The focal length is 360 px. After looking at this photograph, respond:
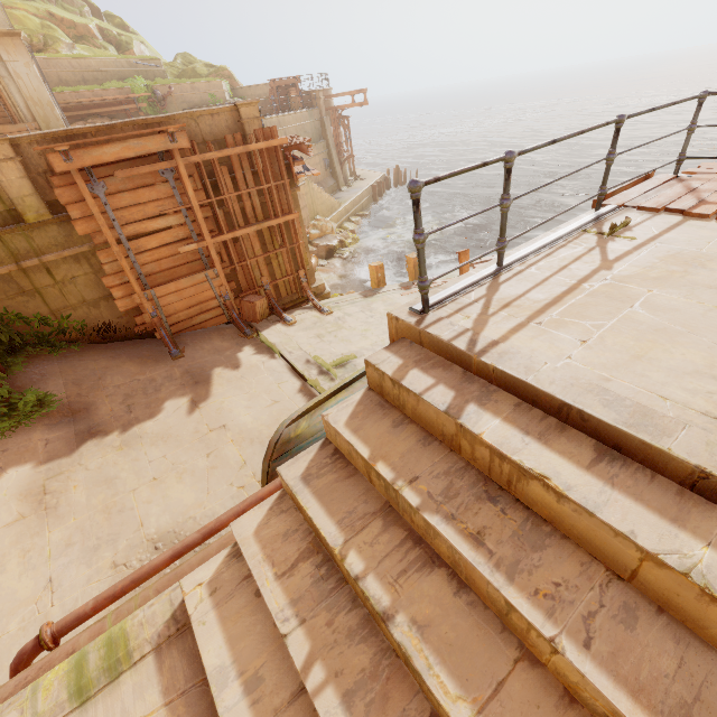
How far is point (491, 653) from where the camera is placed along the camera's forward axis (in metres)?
1.71

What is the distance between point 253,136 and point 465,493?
1027 cm

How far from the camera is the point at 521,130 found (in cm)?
6419

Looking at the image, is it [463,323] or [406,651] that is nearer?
[406,651]

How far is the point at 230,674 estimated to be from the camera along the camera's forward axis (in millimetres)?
2152

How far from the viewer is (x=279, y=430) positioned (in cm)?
524

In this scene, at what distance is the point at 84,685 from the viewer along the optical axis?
7.73 ft

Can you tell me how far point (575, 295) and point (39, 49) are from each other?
110ft

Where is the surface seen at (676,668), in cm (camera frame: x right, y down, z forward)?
(125, 122, 141)

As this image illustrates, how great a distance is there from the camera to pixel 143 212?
8438mm

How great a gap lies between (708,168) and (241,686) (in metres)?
7.86

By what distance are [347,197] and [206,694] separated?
97.0 feet

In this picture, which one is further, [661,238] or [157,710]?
[661,238]

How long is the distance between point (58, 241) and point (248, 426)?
19.7 feet

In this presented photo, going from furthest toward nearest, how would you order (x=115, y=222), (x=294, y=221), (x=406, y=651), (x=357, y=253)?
(x=357, y=253) > (x=294, y=221) > (x=115, y=222) > (x=406, y=651)

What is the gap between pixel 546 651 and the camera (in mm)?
1587

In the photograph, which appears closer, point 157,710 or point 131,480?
point 157,710

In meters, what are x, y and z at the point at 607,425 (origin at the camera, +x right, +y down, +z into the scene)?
(1.30, 0.35, 1.86)

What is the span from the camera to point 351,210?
27.2 metres

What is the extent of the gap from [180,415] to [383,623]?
21.2 ft

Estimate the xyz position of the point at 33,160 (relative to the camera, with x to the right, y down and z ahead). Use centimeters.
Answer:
(-654, -397, 720)

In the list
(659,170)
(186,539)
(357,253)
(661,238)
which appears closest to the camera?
(661,238)

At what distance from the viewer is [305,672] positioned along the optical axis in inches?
76.5
